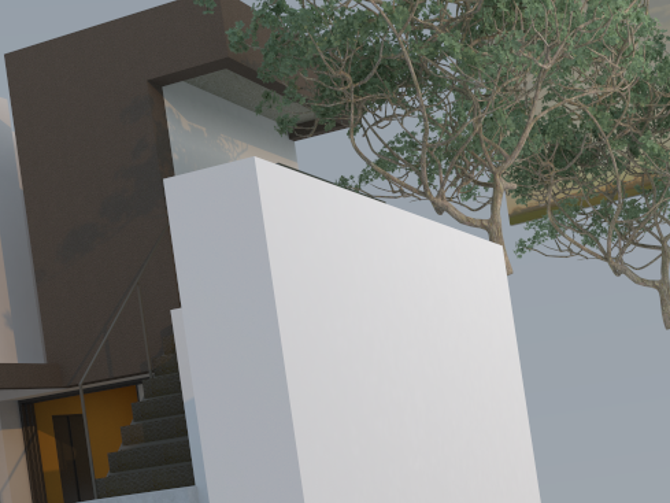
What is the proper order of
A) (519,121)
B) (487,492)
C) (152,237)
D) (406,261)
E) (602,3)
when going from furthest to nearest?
(519,121) > (152,237) > (602,3) > (487,492) > (406,261)

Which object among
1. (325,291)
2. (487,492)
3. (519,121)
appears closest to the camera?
(325,291)

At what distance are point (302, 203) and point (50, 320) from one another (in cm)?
807

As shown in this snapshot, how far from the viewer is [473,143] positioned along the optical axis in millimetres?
13095

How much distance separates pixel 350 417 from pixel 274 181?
124 centimetres

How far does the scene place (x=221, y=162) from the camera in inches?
568

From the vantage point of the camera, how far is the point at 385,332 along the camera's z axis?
6.75m

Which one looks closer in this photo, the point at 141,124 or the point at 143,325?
the point at 143,325

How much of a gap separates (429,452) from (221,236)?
214cm

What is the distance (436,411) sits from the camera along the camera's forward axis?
728cm

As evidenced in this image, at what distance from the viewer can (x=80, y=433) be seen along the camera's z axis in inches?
605

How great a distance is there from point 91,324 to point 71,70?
2.76m

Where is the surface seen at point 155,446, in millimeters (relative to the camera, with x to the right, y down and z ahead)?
(-1619, 1748, 10827)

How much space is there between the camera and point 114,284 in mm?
13166

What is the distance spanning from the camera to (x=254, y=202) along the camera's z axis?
561 cm

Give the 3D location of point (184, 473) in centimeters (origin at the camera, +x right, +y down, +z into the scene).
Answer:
(-131, 192, 1041)

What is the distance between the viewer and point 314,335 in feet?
19.2

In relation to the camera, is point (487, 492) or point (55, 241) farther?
point (55, 241)

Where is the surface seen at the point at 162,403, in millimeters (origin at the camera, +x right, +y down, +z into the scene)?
(-1635, 1436, 11420)

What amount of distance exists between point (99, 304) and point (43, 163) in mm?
1717

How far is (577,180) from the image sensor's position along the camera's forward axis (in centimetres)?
1738

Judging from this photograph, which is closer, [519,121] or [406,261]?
[406,261]

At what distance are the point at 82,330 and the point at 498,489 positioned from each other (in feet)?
21.2
